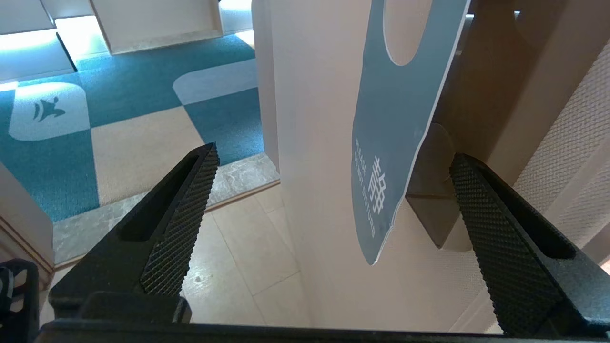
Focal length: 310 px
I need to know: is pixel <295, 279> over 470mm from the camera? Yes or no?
Yes
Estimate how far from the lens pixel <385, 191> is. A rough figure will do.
Pixel <385, 191> sits about 15cm away.
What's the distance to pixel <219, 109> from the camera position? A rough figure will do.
It's about 193cm away.
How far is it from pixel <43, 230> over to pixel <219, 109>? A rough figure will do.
Roughly 109cm.
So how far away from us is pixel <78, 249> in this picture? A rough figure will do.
Around 115cm.
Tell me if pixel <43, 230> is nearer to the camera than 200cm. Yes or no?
Yes
